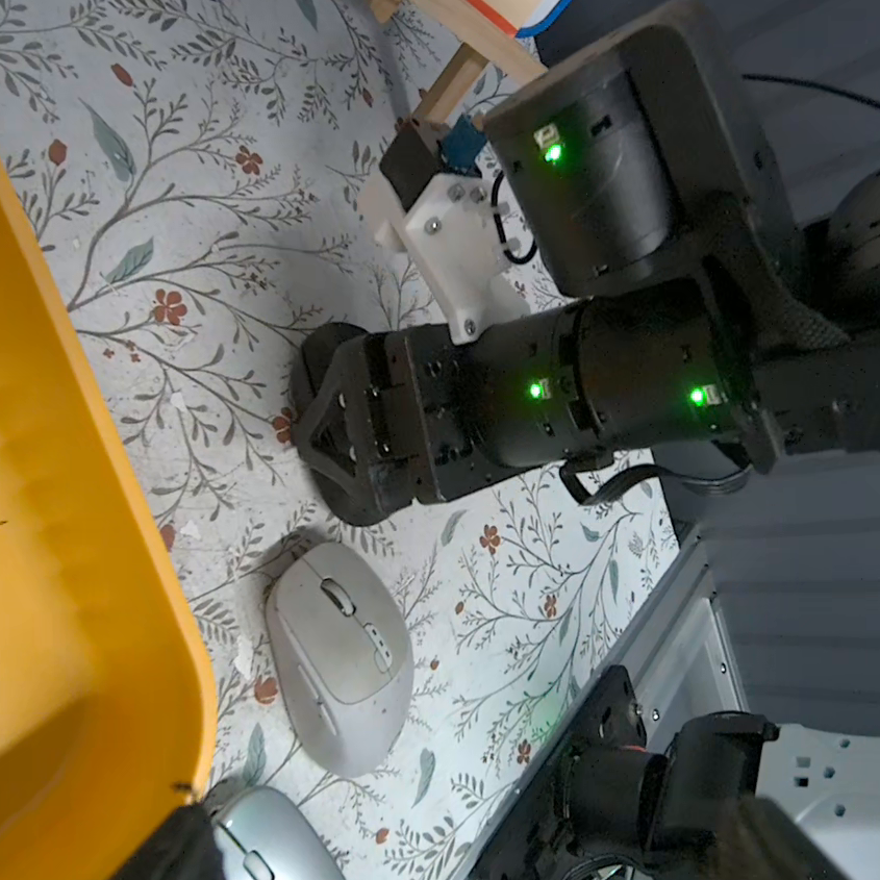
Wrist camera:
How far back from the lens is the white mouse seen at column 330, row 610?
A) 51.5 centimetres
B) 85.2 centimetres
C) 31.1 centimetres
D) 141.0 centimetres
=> C
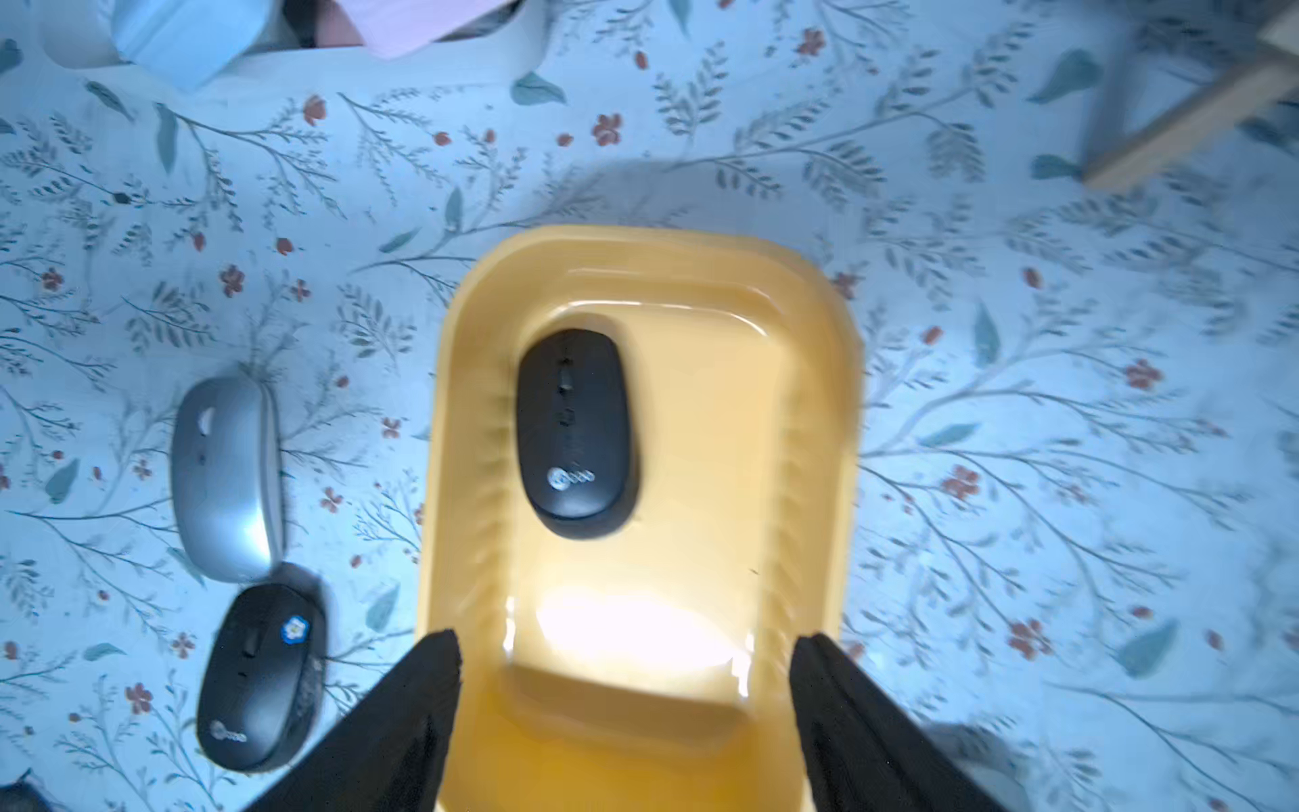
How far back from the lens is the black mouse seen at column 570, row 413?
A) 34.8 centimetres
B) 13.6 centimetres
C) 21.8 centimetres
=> C
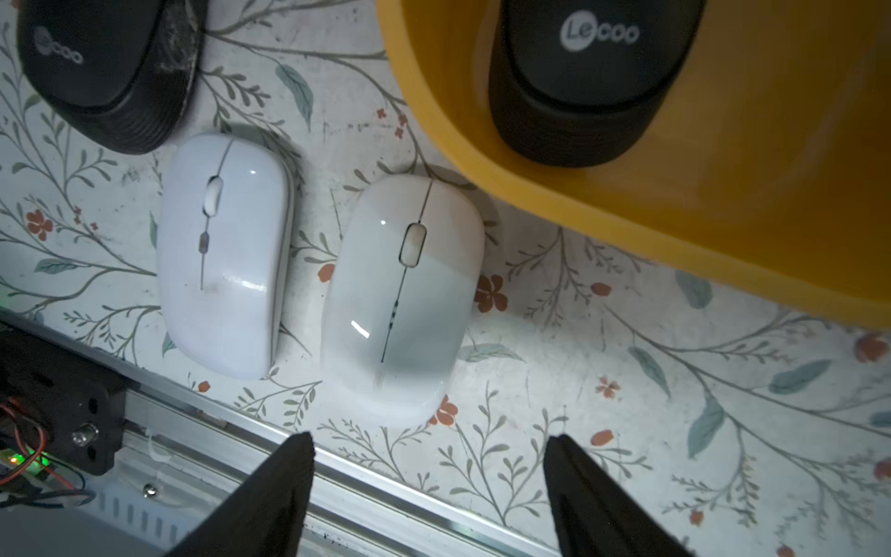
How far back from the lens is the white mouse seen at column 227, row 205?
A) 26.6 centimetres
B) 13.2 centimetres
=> B
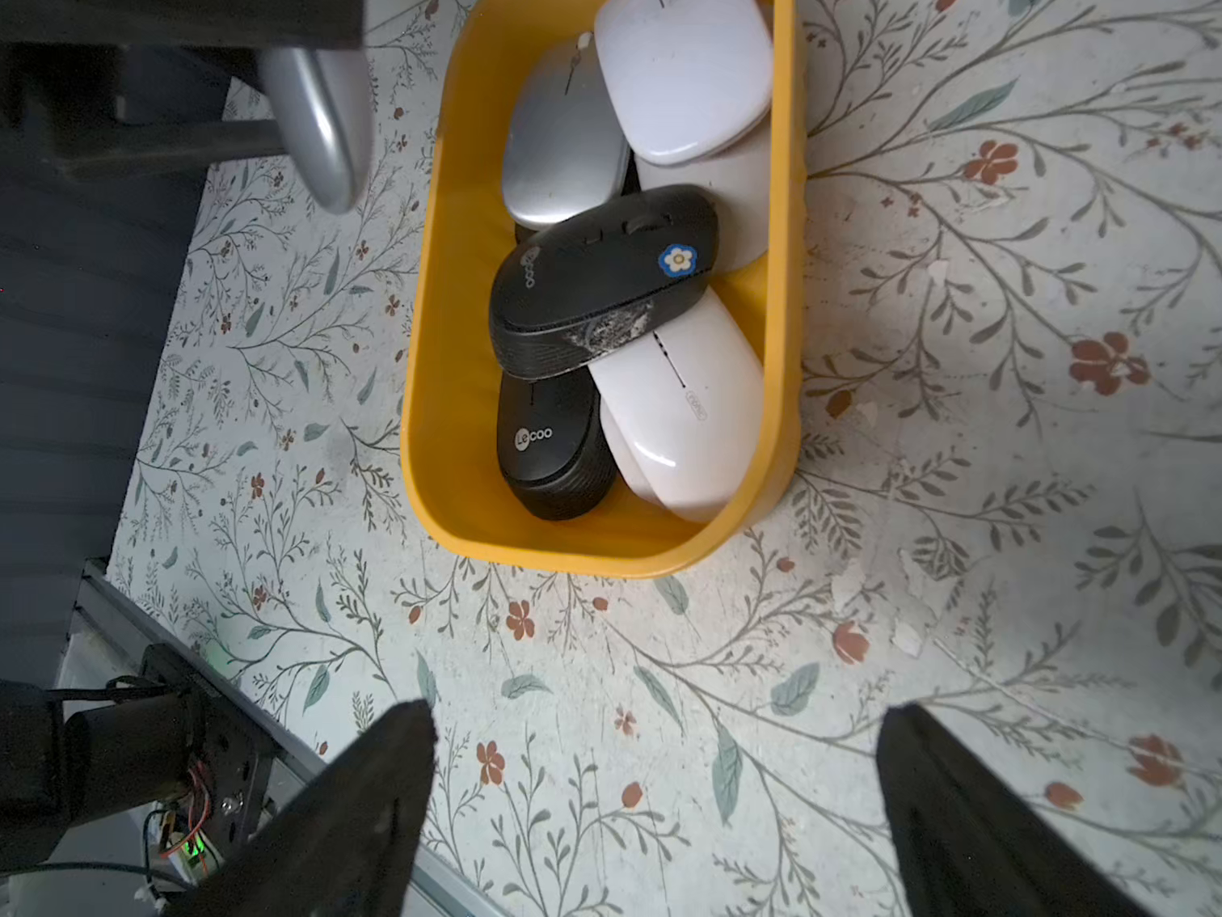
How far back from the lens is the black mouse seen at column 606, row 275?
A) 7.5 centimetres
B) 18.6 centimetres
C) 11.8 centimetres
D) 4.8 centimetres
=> B
